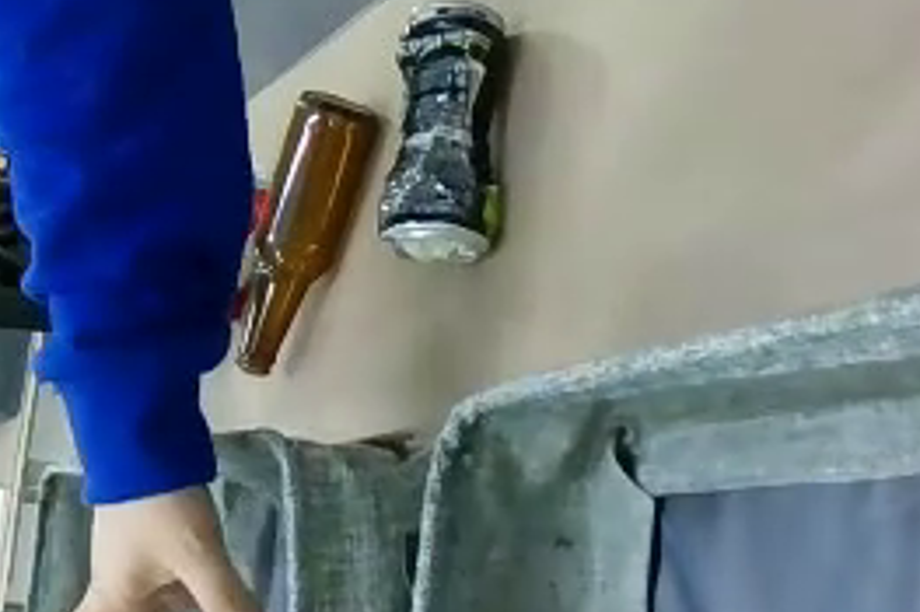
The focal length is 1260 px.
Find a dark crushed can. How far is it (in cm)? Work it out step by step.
Position in the image: (449, 131)
Endpoints: (437, 259), (454, 5)
Apparent span = sqrt((454 - 437)^2 + (259 - 5)^2) = 255 px
True span: about 13.5 cm
Depth = focal length * true span / apparent span = 1260 * 13.5 / 255 = 66.7 cm
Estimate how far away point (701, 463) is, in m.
0.456
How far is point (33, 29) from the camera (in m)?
0.532
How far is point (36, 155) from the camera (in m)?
0.543
